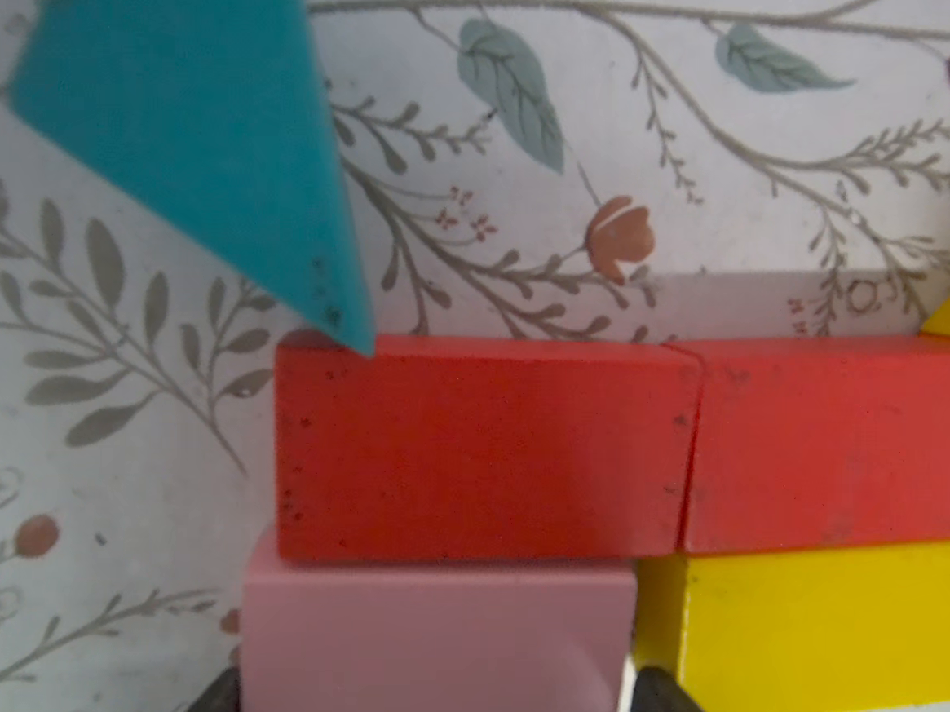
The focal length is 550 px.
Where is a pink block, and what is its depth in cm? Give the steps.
Pixel: (433, 655)
Edges: (241, 643), (623, 673)
Apparent size = √((623 - 241)² + (673 - 643)²) = 383 px
Real size ≈ 5.7 cm
Depth = focal length × real size / apparent size = 550 × 5.7 / 383 = 8.2 cm
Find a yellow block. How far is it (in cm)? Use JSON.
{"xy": [832, 630], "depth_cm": 9.4}
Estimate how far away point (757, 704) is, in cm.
9.5
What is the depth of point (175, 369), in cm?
8.8
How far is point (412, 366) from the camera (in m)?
0.074
